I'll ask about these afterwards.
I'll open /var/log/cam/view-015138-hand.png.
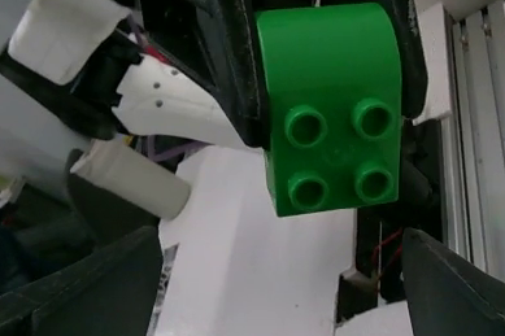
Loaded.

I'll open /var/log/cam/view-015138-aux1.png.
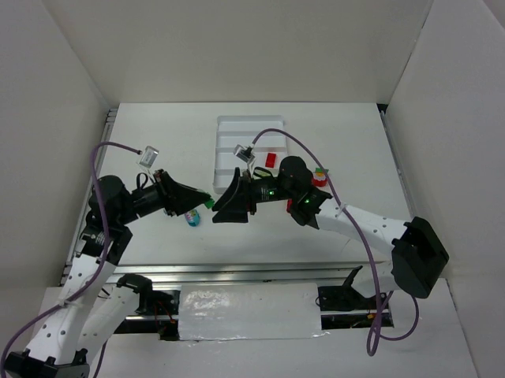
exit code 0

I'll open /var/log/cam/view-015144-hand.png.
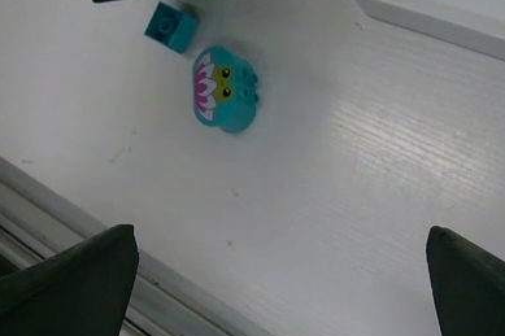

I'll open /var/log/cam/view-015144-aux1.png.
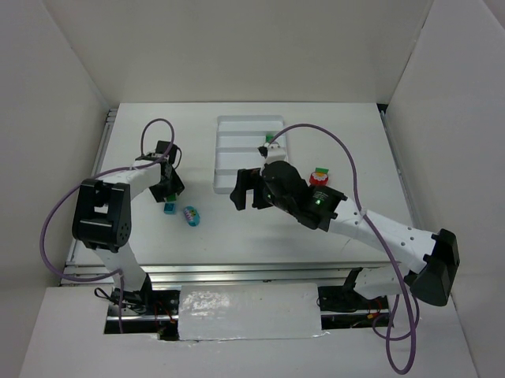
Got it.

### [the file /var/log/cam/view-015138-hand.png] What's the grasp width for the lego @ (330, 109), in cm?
3.0 centimeters.

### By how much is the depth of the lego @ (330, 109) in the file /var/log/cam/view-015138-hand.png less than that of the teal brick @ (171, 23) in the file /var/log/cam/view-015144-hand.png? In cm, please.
30.6 centimeters.

